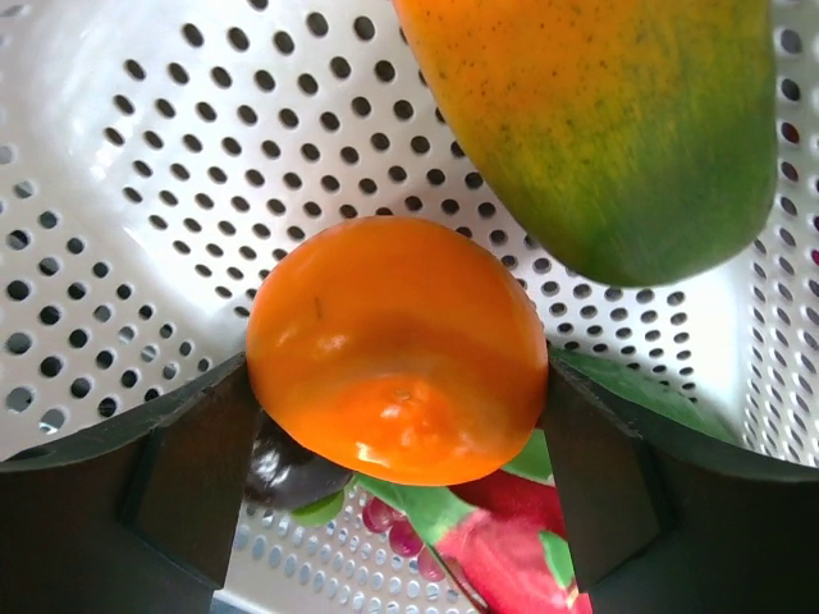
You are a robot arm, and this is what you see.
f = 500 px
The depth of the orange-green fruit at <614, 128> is 8.6 cm.
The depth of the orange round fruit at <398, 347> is 11.0 cm.
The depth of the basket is 16.7 cm.
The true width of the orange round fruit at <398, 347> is 7.8 cm.
